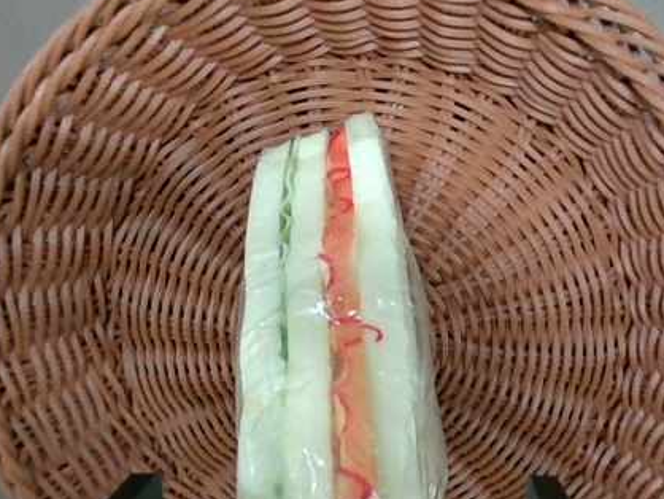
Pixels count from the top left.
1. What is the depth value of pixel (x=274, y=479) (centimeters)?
15.5 cm
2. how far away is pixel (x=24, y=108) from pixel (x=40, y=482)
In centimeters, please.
14.2 cm
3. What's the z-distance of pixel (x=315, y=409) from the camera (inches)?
6.3 in
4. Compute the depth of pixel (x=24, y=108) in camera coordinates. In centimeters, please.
21.7 cm
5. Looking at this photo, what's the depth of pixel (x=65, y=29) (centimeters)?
21.2 cm
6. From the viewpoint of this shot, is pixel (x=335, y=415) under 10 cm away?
no
